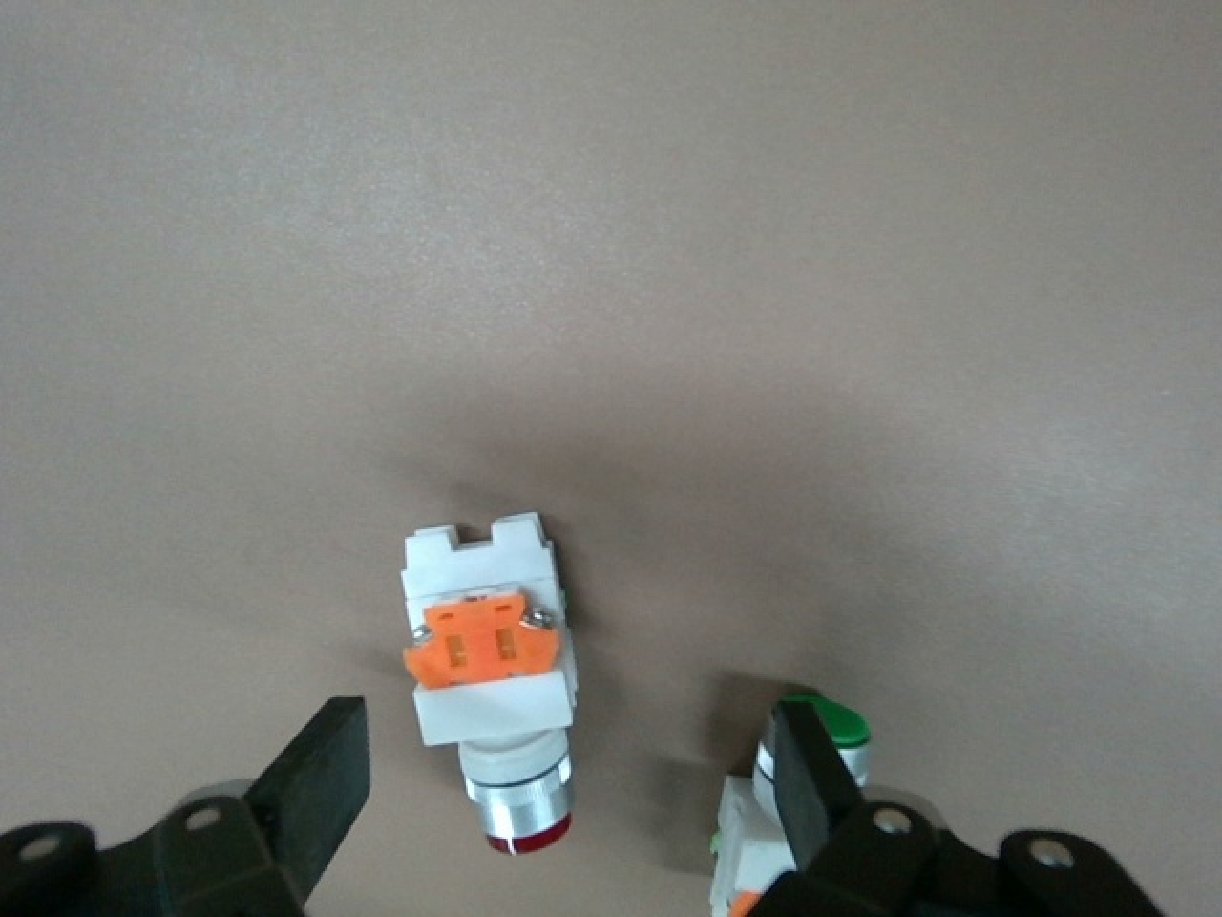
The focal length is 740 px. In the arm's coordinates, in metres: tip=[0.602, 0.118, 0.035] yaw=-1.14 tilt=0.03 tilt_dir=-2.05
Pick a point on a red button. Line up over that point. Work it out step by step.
Red button: pixel (491, 677)
Spot straight below the gripper: (573, 718)
Error right in the picture ≈ -0.019 m
Error up in the picture ≈ 0.011 m
Picture right, in the arm's axes = (cos(yaw), sin(yaw)) = (cos(-1.14), sin(-1.14)) = (0.418, -0.909)
Picture up, in the arm's axes = (-sin(yaw), cos(yaw)) = (0.909, 0.418)
Move = error right · picture right + error up · picture up = -0.019 · (0.418, -0.909) + 0.011 · (0.909, 0.418) = (0.002, 0.022) m
Goal = tip + move = (0.602, 0.118) + (0.002, 0.022) = (0.604, 0.140) m
Length of the move = √(0.002² + 0.022²) = 0.022 m
Lined up before moving (within 0.02 m)? 0.022 ≥ 0.02, so no
